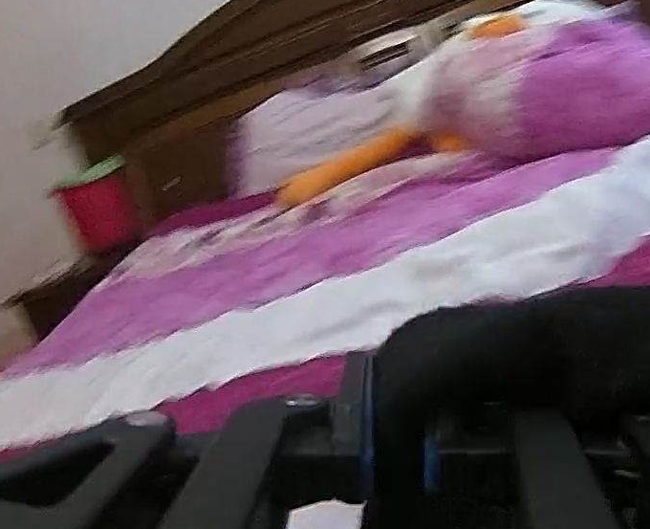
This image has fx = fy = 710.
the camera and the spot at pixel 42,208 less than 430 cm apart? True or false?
True.
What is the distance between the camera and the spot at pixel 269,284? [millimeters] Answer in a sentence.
From the viewpoint of this photo, the spot at pixel 269,284 is 1088 mm away.
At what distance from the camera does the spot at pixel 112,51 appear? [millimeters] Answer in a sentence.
In this image, the depth of the spot at pixel 112,51 is roughly 2209 mm.
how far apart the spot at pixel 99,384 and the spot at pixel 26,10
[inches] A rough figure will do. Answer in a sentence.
Going straight from the spot at pixel 99,384 to the spot at pixel 26,10 covers 70 in.
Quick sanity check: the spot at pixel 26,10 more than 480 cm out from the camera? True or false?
False.
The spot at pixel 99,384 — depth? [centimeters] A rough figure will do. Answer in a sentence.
The spot at pixel 99,384 sits 95 cm from the camera.
